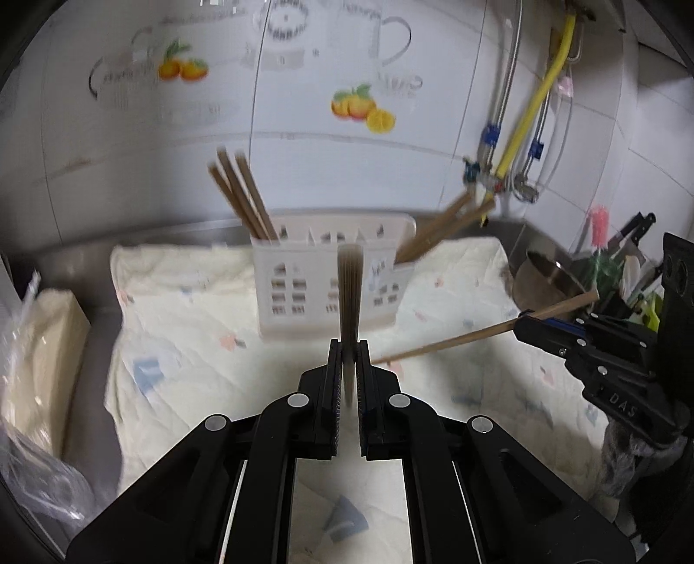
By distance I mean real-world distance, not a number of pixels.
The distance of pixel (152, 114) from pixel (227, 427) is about 34.4 centimeters.
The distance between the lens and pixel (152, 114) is 20.6 centimeters.
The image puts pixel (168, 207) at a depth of 28.9 centimeters.
